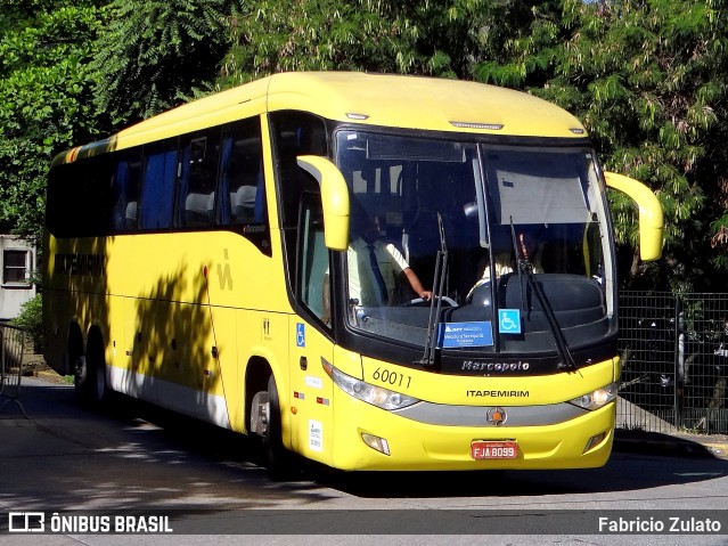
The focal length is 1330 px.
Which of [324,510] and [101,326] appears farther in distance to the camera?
[101,326]

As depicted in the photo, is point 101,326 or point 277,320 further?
point 101,326

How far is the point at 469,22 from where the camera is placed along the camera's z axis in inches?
811

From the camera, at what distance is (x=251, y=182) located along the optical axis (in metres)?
13.3

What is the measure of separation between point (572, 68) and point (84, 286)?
25.8 ft

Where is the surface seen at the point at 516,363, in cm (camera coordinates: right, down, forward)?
(128, 76, 1121)

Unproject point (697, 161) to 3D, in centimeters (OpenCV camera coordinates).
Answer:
(493, -165, 1972)

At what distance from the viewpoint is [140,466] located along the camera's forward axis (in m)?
13.5

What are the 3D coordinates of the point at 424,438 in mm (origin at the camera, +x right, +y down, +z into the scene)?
(496, 1357, 10961)

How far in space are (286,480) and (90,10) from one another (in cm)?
2291

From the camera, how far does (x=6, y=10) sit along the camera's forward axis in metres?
38.0

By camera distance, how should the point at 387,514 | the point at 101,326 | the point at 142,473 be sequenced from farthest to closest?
the point at 101,326 > the point at 142,473 > the point at 387,514

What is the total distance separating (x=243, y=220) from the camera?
43.9 feet

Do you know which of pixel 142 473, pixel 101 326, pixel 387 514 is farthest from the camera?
pixel 101 326

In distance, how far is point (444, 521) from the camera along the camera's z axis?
10265 mm

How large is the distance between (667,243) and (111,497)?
10.5m

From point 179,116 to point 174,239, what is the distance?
1589mm

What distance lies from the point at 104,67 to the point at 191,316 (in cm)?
1419

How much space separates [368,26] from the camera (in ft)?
65.8

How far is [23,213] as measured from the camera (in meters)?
34.0

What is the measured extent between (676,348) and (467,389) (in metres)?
7.37

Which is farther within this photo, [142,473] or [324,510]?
[142,473]

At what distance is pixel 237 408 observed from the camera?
44.2 ft
